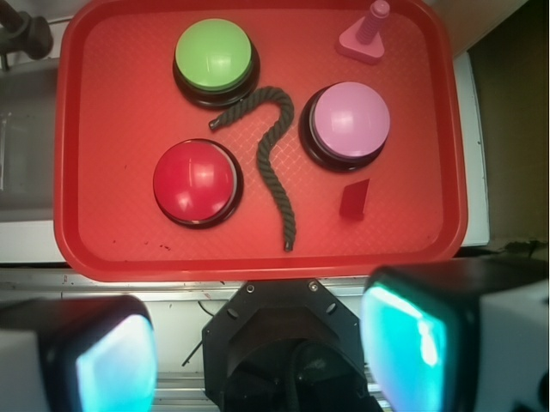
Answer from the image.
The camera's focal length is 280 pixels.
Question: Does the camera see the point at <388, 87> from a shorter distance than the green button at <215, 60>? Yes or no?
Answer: no

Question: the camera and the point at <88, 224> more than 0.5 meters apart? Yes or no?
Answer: no

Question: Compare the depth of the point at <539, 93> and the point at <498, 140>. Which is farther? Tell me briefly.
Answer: I think the point at <498, 140>.

